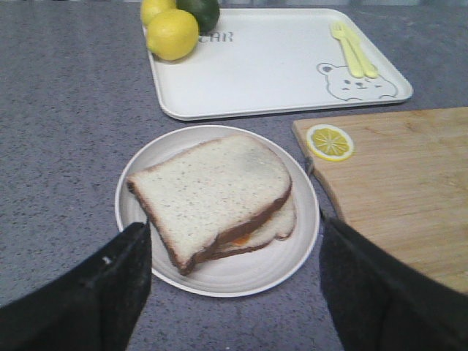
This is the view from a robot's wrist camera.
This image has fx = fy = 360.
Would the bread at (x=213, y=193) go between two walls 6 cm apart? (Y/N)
N

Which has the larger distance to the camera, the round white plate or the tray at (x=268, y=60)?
tray

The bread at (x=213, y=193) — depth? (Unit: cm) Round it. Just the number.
33

